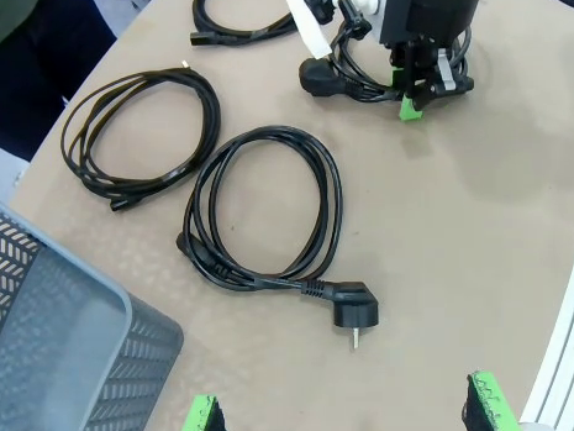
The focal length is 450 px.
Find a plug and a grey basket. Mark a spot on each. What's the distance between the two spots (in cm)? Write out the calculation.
Plug: at (354, 313), depth: about 35.6 cm
Grey basket: at (75, 356), depth: about 37.4 cm
Gap across the image: about 27.5 cm
Depth gap = 37.4 - 35.6 = 1.8 cm
Straight-line distance = sqrt(gap across the image^2 + depth gap^2) = sqrt(27.5^2 + 1.8^2) = 27.6 cm
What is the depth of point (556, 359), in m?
0.521
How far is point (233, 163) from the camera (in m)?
0.429
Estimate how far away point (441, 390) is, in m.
0.372
